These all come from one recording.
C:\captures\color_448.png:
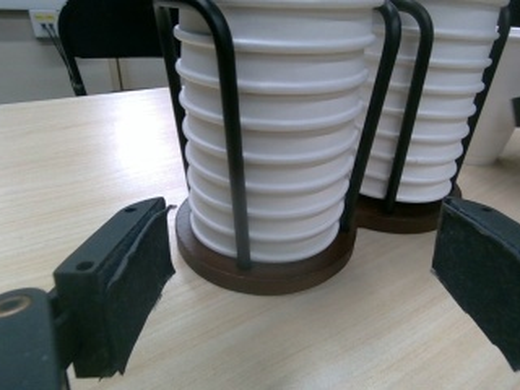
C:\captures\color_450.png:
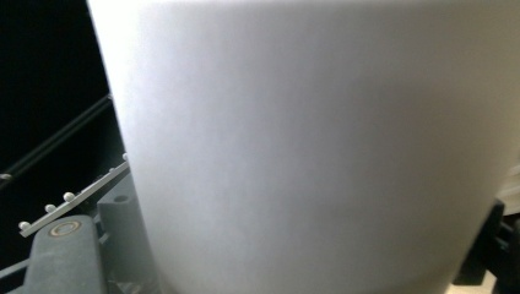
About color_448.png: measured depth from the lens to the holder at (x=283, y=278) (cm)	17
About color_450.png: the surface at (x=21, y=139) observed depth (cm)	79
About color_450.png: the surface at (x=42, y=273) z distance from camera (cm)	5
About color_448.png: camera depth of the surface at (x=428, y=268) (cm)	20
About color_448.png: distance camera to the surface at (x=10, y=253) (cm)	19
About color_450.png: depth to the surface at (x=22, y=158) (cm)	79
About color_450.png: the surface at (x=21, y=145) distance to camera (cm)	79
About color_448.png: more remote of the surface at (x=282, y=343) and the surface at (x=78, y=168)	surface at (x=78, y=168)
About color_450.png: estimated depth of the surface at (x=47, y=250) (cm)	6
